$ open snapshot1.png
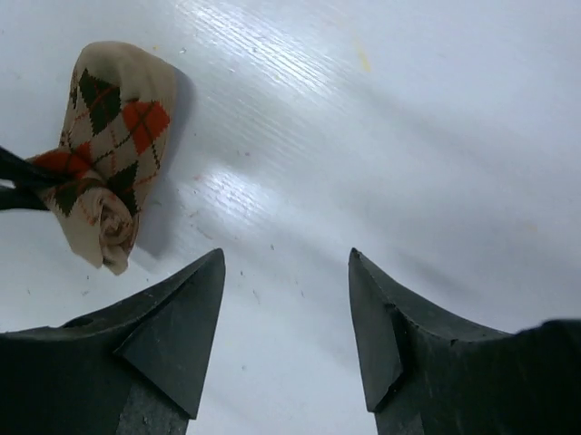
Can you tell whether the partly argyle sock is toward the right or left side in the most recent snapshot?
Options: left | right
left
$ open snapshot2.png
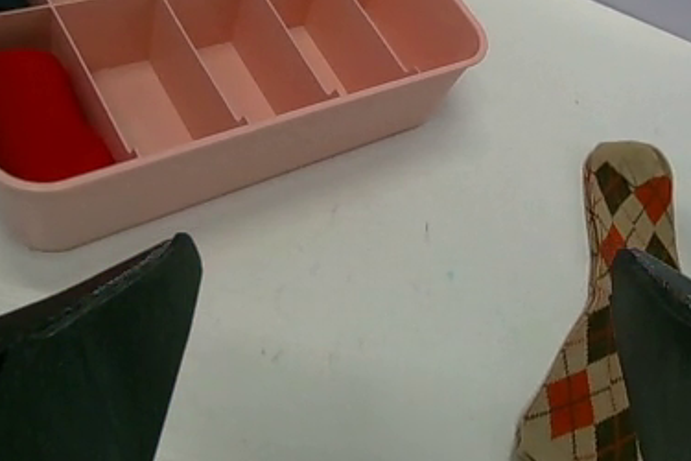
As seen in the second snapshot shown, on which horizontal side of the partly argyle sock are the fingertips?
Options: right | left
left
